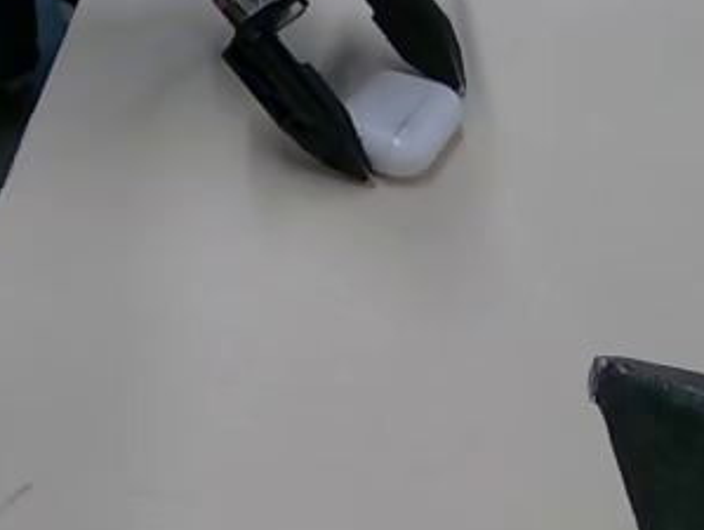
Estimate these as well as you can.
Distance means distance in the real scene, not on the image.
[request] How far is the spot at (x=352, y=234) from the spot at (x=90, y=64)?
[reply] About 15.5 cm.
[request] How much is the distance from the spot at (x=173, y=55) to the spot at (x=238, y=297)?
[reply] About 14.6 cm.
[request] What's the distance from my viewpoint to the spot at (x=173, y=55)?
[reply] About 41.6 cm.
[request] For this image, determine the depth of the spot at (x=366, y=312).
[reply] About 32.4 cm.
